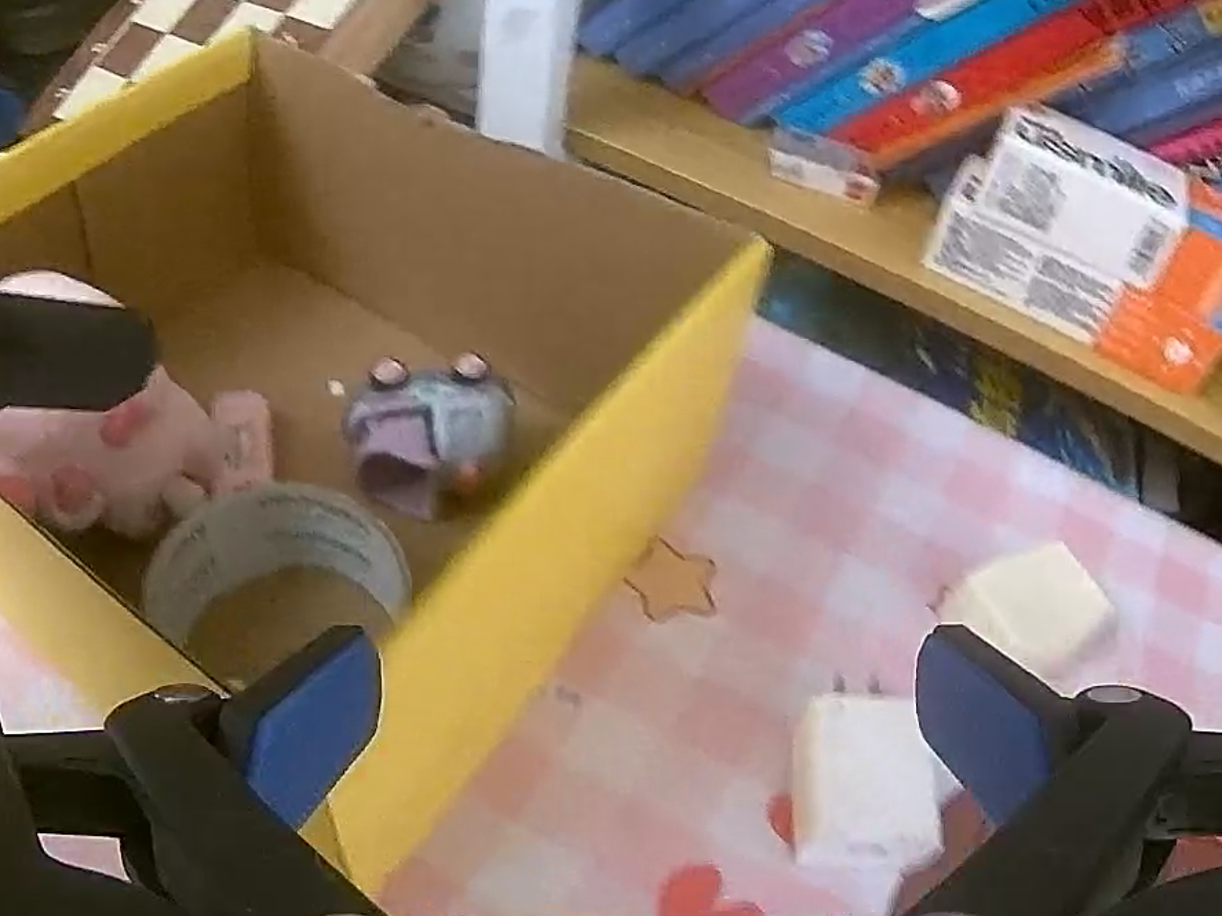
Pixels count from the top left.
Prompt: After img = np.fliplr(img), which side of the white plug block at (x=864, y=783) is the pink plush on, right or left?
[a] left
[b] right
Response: [b]

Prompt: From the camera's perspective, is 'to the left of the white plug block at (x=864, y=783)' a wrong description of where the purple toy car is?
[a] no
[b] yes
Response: [a]

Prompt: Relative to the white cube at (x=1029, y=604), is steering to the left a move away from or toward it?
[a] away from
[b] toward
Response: [a]

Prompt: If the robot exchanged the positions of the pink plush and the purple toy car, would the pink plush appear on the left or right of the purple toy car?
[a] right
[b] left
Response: [a]

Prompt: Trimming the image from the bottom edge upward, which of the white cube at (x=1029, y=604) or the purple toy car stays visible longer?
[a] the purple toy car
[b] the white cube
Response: [a]

